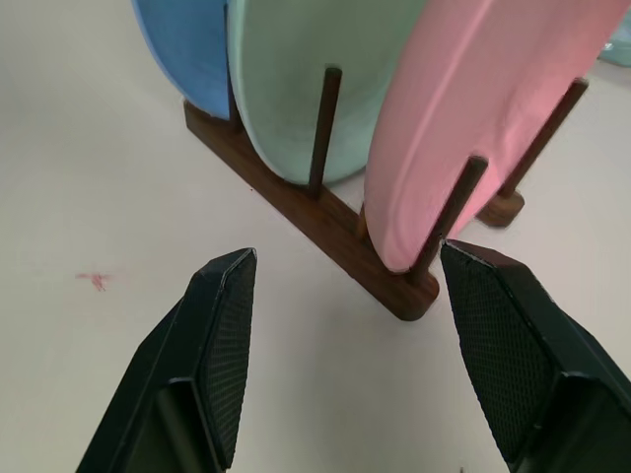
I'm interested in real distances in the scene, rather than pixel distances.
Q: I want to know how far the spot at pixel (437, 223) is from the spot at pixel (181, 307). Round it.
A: Around 12 cm, point to point.
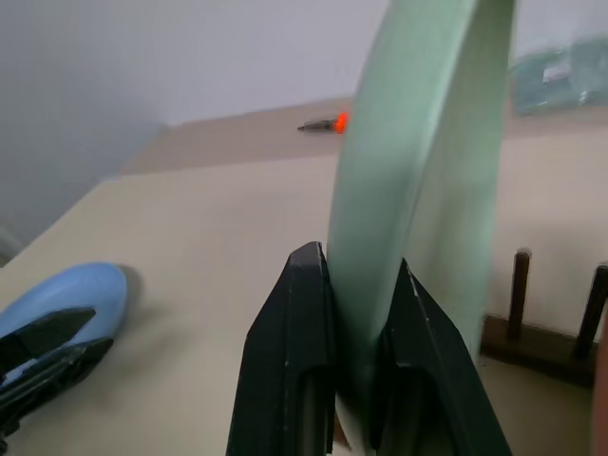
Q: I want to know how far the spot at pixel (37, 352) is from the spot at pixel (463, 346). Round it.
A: Around 32 cm, point to point.
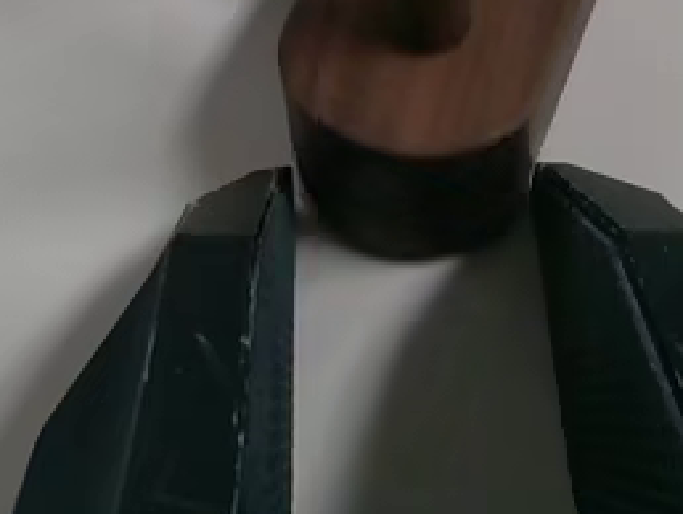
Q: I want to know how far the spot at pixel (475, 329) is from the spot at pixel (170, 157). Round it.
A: Around 4 cm, point to point.
